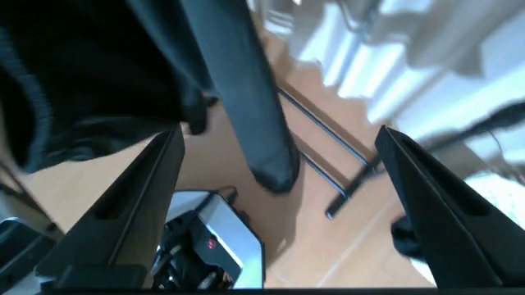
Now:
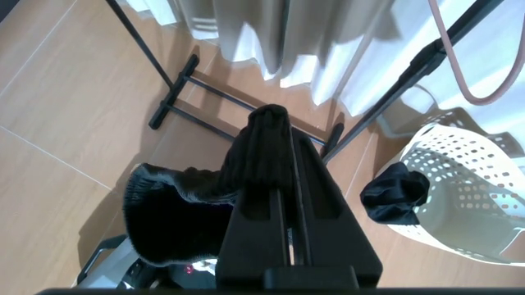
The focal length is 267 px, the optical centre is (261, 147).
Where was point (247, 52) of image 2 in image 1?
[314, 52]
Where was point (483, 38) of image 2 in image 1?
out of view
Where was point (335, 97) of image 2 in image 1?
[391, 118]
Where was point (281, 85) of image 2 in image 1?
[339, 94]
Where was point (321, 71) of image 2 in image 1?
[385, 91]
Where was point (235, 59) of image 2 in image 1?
[300, 57]
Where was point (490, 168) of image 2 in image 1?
out of view
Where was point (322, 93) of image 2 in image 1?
[379, 112]
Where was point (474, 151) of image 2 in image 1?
out of view
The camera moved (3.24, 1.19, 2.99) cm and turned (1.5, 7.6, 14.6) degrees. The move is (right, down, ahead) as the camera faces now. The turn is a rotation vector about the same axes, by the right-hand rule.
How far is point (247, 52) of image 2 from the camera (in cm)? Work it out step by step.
Match in image 1: (314, 52)
Lens distortion: small
Corrected for the turn = (314, 52) rotated by (-1.5, -7.6, -14.6) degrees = (254, 55)
Parallax in x = 254 - 247 = 7 px, too small to triangulate
Depth by eye ~ 119.5 cm
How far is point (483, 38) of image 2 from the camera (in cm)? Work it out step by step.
Match in image 1: out of view, so can't triangulate
Depth by eye ~ 62.2 cm
